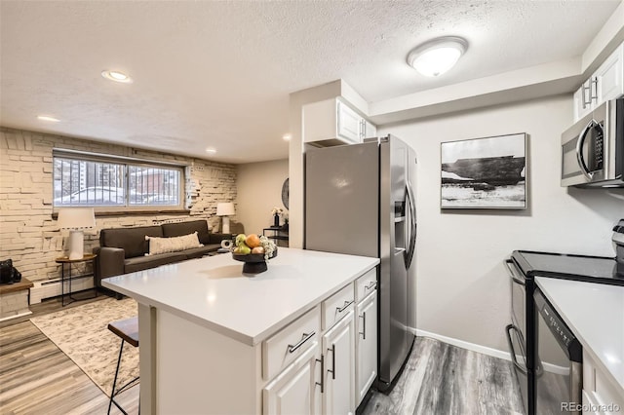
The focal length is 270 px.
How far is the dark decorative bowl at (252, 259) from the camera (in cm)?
156.2
